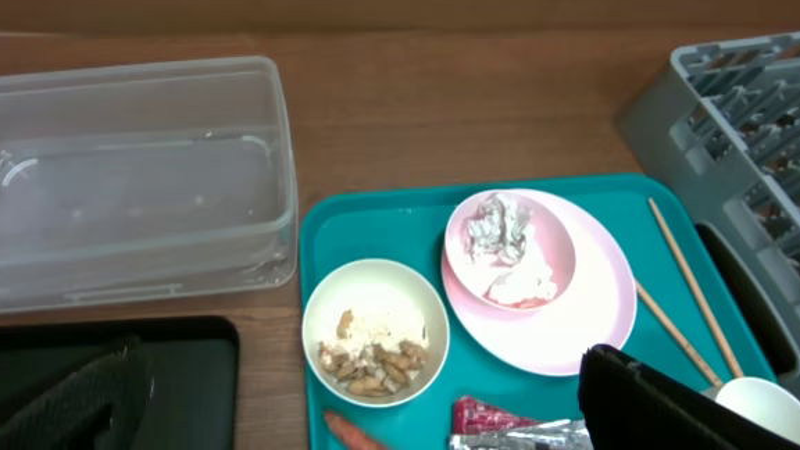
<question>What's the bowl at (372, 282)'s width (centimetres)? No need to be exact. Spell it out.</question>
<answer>Twelve centimetres.</answer>
